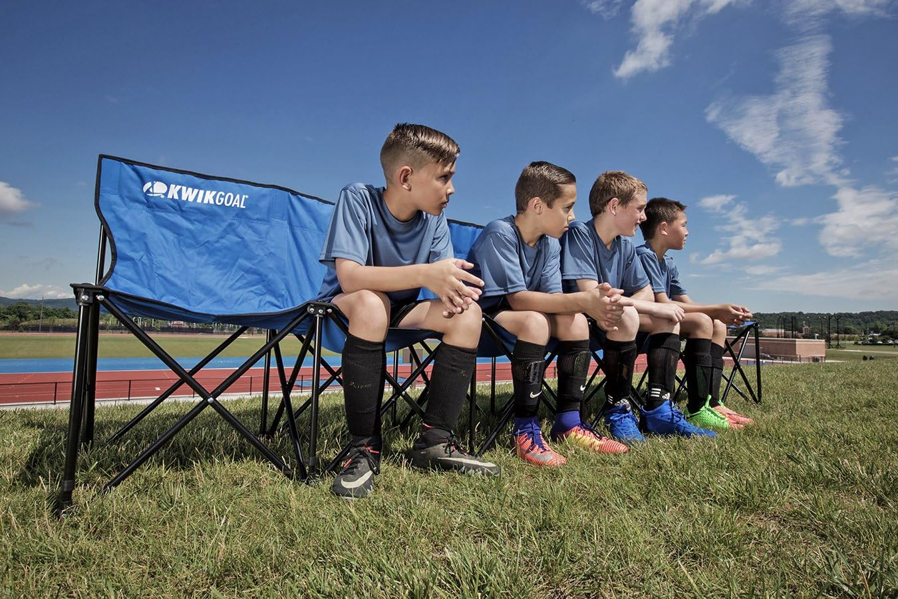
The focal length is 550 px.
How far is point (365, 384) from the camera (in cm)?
136.2
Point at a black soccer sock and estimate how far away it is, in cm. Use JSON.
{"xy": [363, 389], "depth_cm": 136.4}
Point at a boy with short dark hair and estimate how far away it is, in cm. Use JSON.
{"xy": [389, 293], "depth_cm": 154.0}
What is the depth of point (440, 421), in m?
1.435
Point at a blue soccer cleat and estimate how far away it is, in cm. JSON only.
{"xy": [671, 422], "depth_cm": 192.2}
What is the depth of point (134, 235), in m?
1.660
